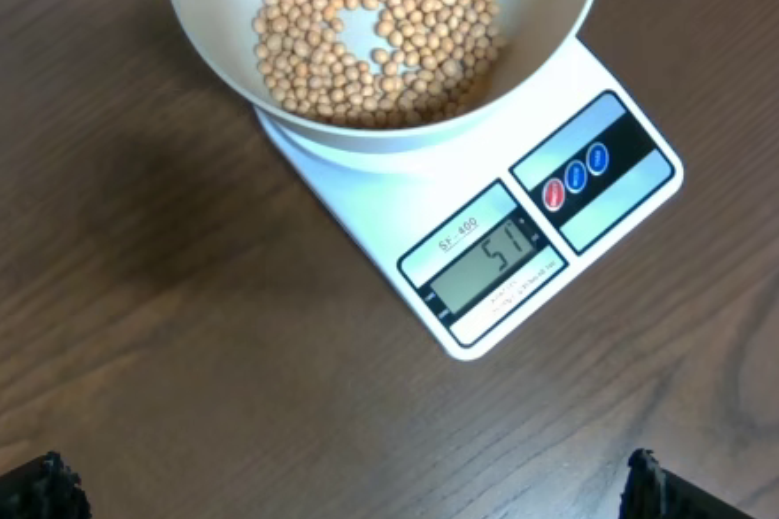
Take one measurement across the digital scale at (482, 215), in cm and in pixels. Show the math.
Real size ≈ 15.4 cm
Edge pixels: (358, 243), (588, 51)
Size in pixels = √((588 − 358)² + (243 − 51)²) = 300 px
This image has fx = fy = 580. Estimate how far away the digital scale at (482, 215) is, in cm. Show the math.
Depth = focal length × real size ÷ size in pixels = 580 × 15.4 ÷ 300 = 29.8 cm
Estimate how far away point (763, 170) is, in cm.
30.7
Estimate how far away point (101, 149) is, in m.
0.318
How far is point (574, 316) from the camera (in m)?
0.300
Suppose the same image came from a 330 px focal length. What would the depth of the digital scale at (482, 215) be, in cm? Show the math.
Depth = focal length × real size ÷ size in pixels = 330 × 15.4 ÷ 300 = 16.9 cm
